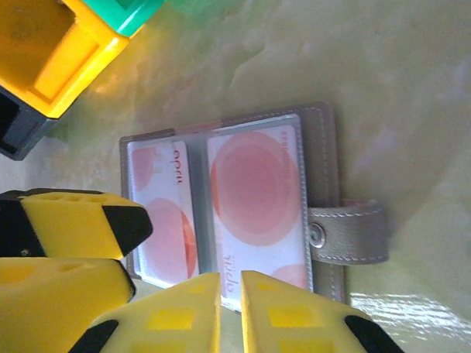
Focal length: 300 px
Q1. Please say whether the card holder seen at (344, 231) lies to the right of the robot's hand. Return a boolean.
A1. True

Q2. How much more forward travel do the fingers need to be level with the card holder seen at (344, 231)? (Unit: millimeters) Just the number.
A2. 21

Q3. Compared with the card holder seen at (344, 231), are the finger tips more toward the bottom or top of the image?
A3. Bottom

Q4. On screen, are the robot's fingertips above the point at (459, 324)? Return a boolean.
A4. True

